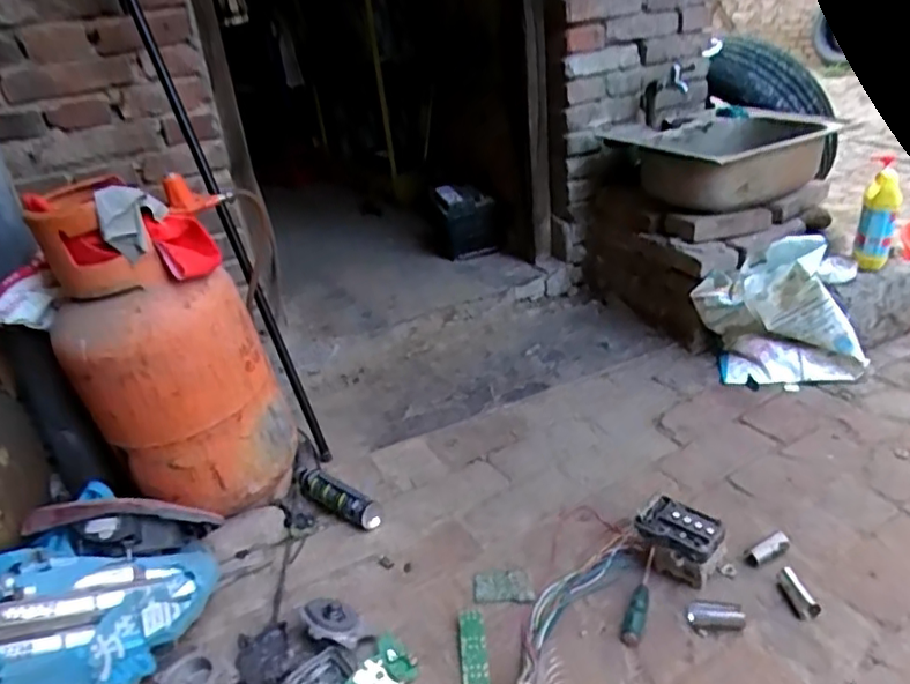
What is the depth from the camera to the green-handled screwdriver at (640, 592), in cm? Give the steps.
Opposite edges: (654, 547), (626, 645)
True size across the line of sight: about 15.7 cm
Apparent size = sqrt((654 - 626)^2 + (645 - 547)^2) = 102 px
Focal length: about 670 px
Depth = focal length * true size / apparent size = 670 * 15.7 / 102 = 103.1 cm
